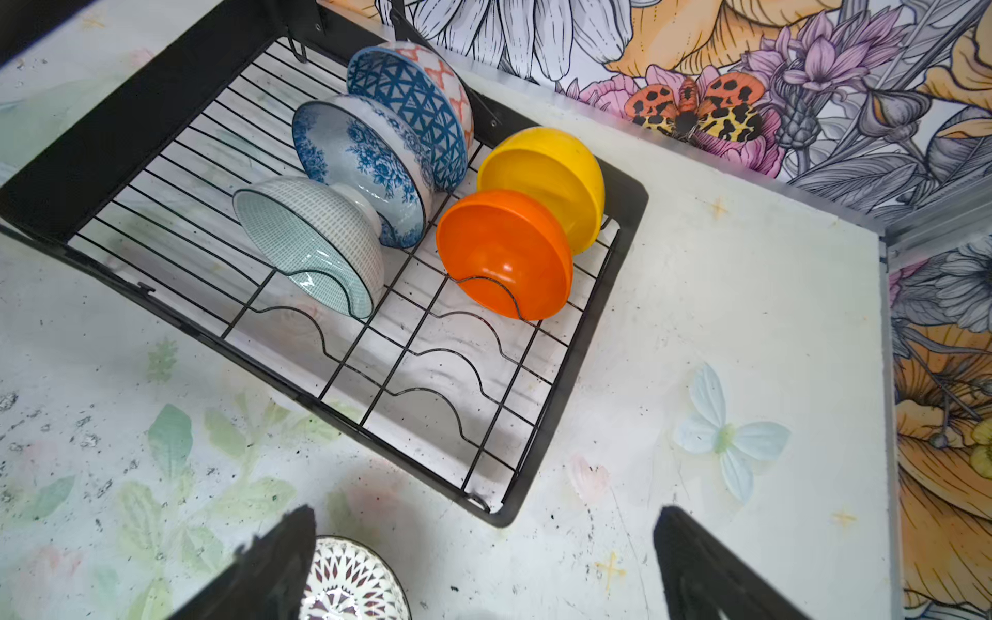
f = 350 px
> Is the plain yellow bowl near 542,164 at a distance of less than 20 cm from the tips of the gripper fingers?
no
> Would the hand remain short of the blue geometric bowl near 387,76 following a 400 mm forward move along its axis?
no
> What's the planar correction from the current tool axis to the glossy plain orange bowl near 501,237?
right by 1.6 cm, then up by 2.2 cm
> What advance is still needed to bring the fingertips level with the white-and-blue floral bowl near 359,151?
27.5 cm
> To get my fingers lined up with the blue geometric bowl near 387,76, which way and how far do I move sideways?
left by 6.8 cm
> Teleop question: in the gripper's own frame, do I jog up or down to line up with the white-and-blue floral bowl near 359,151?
up
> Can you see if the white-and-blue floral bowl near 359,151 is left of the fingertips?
yes
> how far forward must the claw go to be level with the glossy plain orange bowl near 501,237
22.2 cm
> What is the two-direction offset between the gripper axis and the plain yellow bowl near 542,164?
right by 4.8 cm, then up by 7.3 cm
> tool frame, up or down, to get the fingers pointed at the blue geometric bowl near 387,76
up
